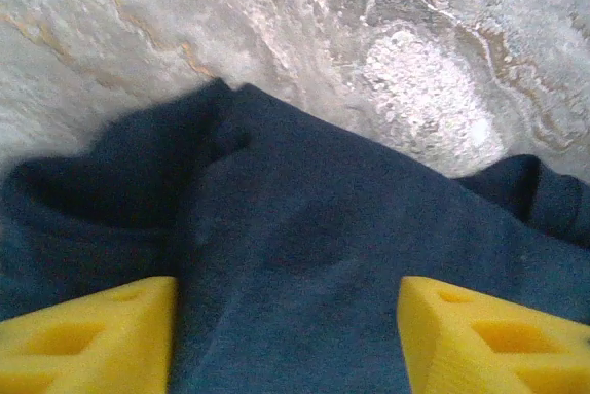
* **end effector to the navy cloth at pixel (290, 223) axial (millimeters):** 24
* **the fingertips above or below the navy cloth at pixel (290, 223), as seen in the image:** below
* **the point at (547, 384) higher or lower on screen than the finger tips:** lower
